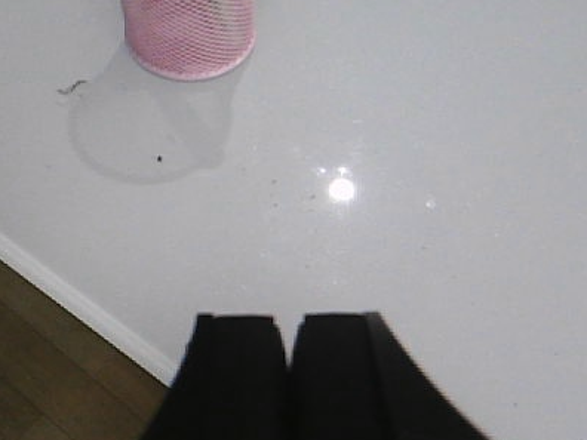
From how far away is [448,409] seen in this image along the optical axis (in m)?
0.087

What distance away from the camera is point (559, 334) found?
1.198 ft

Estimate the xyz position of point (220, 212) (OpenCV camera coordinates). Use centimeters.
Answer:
(-3.9, -0.4, 38.9)

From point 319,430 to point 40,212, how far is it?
32.5 cm

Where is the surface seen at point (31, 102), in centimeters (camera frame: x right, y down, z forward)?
(-15.2, -6.8, 41.8)

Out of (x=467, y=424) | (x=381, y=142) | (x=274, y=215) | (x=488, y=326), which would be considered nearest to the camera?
(x=467, y=424)

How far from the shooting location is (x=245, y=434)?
85 mm

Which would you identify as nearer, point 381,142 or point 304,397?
point 304,397

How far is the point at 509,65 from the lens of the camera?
45.4 cm

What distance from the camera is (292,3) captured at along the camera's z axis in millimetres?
472

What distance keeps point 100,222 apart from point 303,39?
17.5 centimetres

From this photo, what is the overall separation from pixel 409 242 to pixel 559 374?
0.307ft

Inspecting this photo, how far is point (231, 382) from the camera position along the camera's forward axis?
0.309 feet

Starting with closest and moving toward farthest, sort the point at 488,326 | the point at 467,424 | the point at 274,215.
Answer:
the point at 467,424
the point at 488,326
the point at 274,215

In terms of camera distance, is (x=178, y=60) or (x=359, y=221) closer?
(x=359, y=221)

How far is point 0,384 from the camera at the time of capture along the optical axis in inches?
45.12

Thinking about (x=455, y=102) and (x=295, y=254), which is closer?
(x=295, y=254)

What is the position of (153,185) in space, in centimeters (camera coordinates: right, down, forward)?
(-7.6, -1.9, 39.5)

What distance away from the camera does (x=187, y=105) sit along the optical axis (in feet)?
1.391

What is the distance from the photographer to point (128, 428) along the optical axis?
44.26 inches

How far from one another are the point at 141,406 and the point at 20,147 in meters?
0.813

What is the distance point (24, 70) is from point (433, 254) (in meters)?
0.262

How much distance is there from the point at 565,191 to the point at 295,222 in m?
0.151
